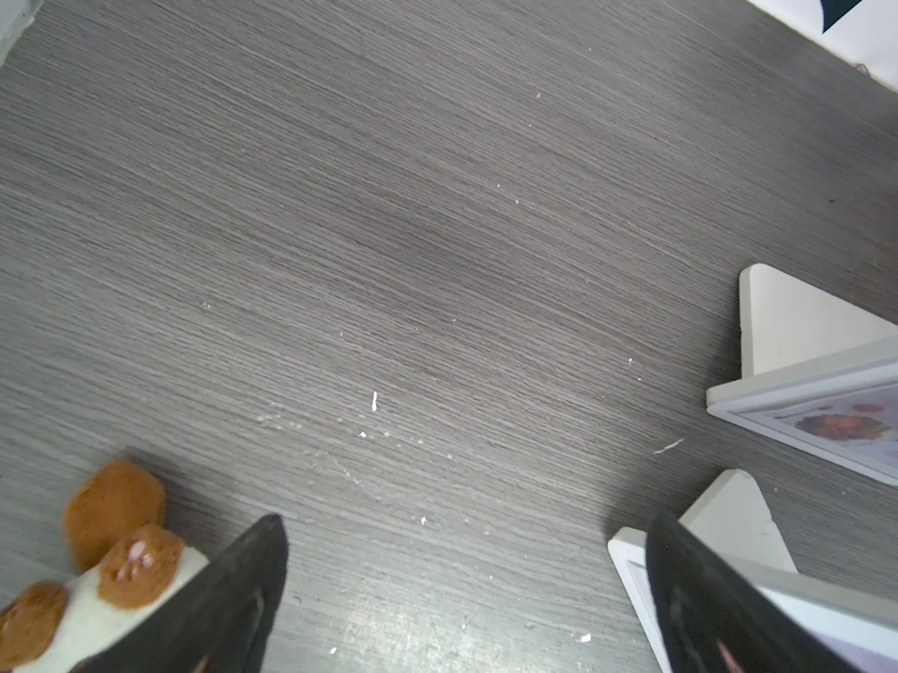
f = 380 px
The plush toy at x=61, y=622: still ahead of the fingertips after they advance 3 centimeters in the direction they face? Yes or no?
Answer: no
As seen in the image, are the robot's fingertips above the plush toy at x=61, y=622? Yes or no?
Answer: Yes.
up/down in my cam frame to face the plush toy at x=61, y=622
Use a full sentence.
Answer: From the wrist cam's viewpoint, getting the tool on the plush toy at x=61, y=622 means going down.
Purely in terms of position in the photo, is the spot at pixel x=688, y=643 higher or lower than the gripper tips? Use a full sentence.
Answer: In the photo, the spot at pixel x=688, y=643 appears lower than the gripper tips.
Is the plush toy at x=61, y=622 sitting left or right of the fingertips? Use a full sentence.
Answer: For alignment with the plush toy at x=61, y=622, the direction of travel is left.
